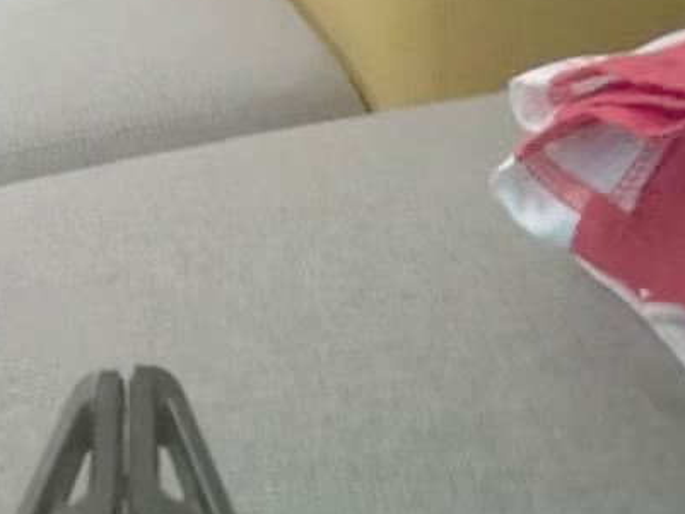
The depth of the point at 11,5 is 986 millimeters.
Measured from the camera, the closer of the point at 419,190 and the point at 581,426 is the point at 581,426.
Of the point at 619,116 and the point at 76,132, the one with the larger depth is the point at 76,132.
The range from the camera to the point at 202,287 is 305 millimeters.
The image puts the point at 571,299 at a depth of 286 millimeters.
